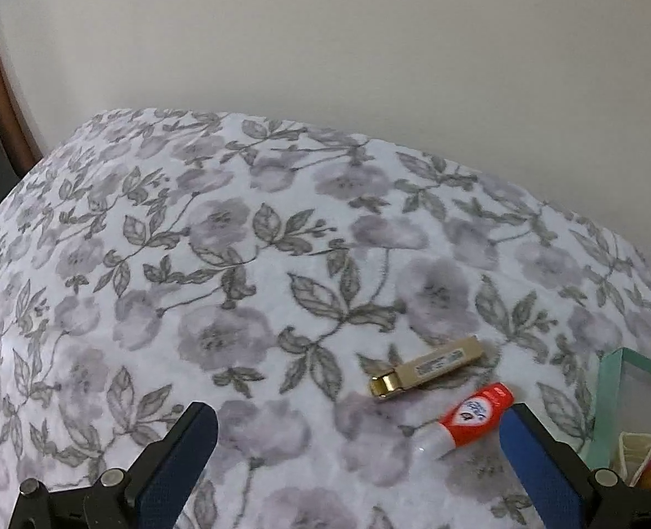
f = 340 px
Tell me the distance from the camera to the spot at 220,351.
23.2 cm
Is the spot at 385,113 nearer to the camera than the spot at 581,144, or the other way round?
the spot at 581,144
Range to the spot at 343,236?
29.3 cm
